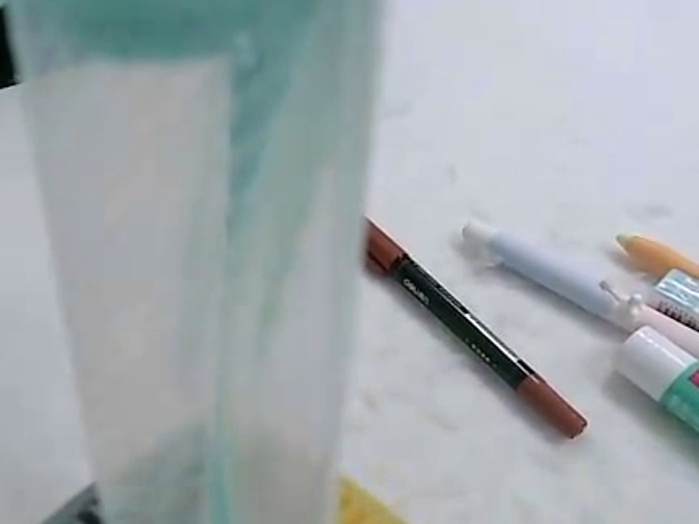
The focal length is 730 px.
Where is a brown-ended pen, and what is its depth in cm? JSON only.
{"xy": [385, 257], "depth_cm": 31.7}
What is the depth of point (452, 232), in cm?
32.9
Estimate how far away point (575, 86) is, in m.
0.386
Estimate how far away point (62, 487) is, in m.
0.267
